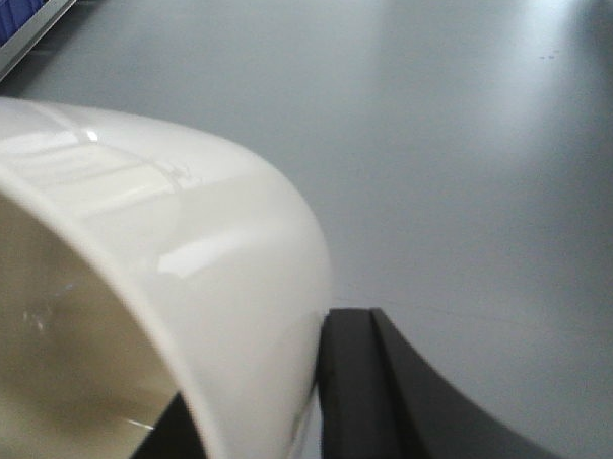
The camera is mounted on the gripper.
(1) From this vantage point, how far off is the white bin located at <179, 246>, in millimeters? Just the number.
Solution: 85
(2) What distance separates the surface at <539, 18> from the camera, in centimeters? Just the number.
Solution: 209.4
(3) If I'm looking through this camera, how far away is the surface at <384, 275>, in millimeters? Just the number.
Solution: 1325
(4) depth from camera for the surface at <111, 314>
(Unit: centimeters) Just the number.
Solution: 16.2
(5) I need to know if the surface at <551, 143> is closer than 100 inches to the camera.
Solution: yep
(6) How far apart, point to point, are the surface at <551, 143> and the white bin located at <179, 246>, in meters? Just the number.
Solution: 1.739
